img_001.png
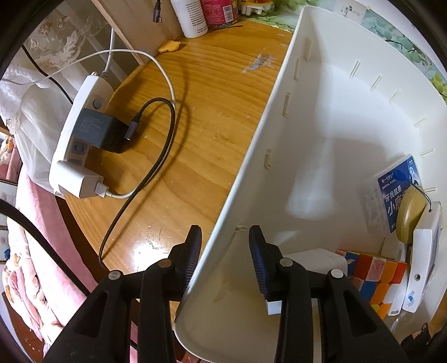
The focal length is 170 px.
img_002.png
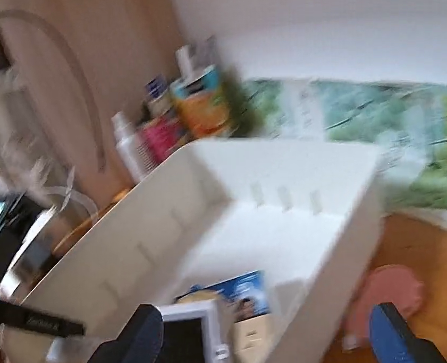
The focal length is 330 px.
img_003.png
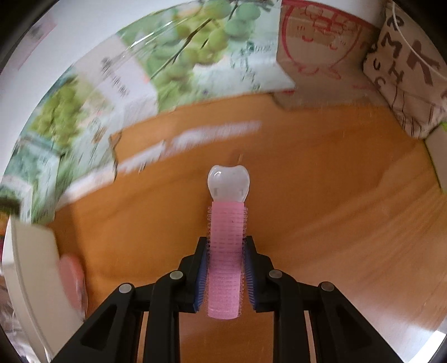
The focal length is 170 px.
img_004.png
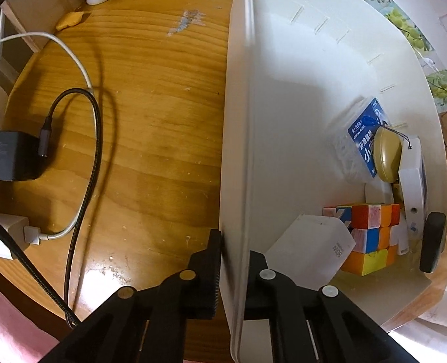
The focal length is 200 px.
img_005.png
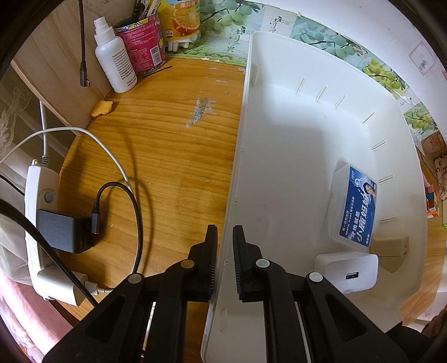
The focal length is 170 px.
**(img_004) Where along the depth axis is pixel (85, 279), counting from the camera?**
Close to 160 mm.

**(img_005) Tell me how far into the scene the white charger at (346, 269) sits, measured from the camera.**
Depth: 124 mm.

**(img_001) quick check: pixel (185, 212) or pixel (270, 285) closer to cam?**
Pixel (270, 285) is closer.

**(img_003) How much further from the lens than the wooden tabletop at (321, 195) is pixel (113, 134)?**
Looks like 47 mm.

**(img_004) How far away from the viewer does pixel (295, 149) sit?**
It's 210 mm away.

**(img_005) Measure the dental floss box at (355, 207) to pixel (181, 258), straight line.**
About 188 mm.

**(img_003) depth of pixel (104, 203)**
It's about 152 mm away.

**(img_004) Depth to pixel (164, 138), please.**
Looks like 191 mm.

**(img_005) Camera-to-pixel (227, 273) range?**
I'd estimate 152 mm.

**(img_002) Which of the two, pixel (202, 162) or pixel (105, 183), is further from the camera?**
Pixel (105, 183).

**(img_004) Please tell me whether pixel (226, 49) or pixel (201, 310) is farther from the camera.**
Pixel (226, 49) lies farther out.

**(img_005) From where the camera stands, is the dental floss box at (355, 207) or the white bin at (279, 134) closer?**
The dental floss box.

